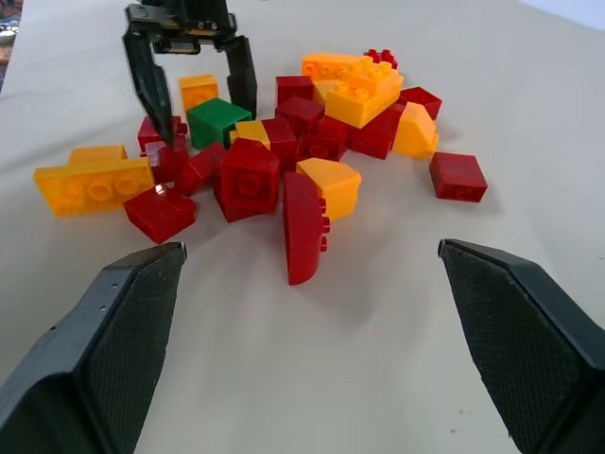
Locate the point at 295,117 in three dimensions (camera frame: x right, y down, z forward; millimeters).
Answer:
(-1, -78, 270)

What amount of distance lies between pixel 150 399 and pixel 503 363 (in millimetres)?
72

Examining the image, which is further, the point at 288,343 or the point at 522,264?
the point at 288,343

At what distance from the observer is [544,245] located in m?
0.230

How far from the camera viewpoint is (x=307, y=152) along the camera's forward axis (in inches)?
10.29

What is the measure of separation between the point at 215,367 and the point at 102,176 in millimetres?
131

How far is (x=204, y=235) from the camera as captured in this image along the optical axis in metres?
0.227

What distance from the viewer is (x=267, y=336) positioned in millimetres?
182

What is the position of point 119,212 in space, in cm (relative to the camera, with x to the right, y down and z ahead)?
(-11.1, -0.8, 23.4)

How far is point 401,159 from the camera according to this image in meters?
0.290

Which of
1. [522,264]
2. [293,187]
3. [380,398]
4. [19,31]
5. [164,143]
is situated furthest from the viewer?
[19,31]

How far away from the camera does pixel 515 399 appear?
0.231ft

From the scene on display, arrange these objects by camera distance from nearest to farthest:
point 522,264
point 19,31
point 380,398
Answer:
point 522,264
point 380,398
point 19,31

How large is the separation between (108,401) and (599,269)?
26.3cm

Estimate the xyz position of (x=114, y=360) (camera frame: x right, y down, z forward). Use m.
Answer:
(-0.031, 0.023, 0.063)

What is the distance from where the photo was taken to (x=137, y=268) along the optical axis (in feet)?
0.247

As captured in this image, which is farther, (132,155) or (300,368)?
(132,155)

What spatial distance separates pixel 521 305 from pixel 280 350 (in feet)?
0.416

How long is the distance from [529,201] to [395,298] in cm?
13.8

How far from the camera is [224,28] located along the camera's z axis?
0.886 feet

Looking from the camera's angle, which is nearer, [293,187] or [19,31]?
[293,187]

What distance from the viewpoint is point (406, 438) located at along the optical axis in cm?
14.9

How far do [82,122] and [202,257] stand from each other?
186 millimetres
